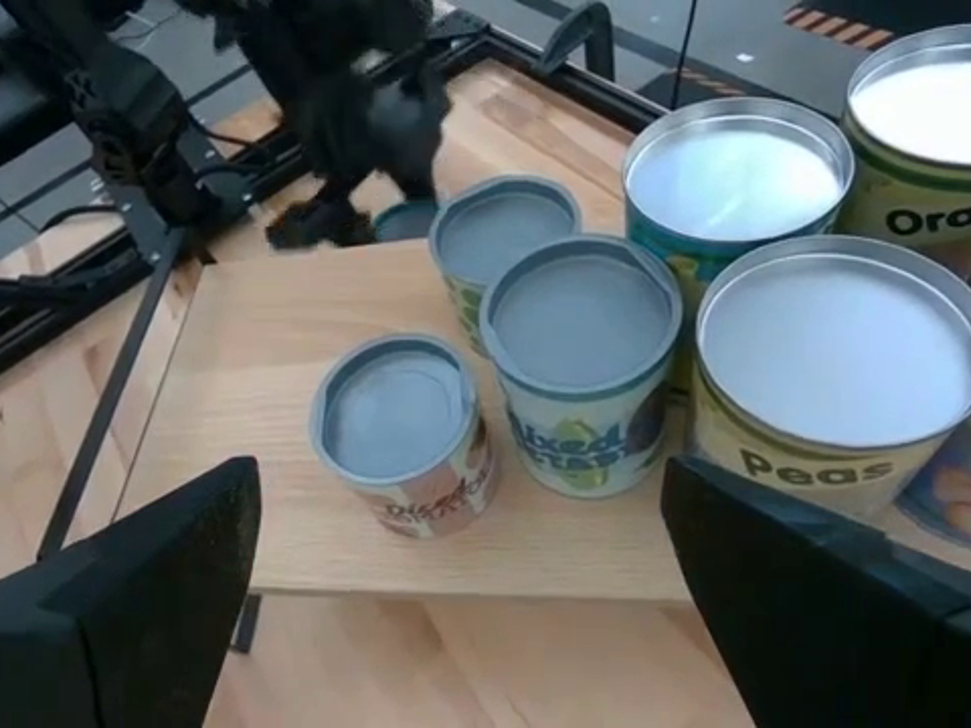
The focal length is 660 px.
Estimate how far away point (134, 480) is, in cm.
33.4
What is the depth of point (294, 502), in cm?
30.2
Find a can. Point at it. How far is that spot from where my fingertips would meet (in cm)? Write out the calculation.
Where the fingertips would meet: at (472, 479), depth ~ 10.9 cm
Can: at (583, 310), depth ~ 22.3 cm
Forward = object depth - fingertip depth = 22.3 - 10.9 = 11.4 cm
Right of the fingertips ~ 4.9 cm
Down from the fingertips ~ -3.8 cm
Distance = sqrt(forward**2 + right**2 + down**2) = sqrt(11.4**2 + 4.9**2 + (-3.8)**2) = 13.0 cm
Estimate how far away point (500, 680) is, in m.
0.37
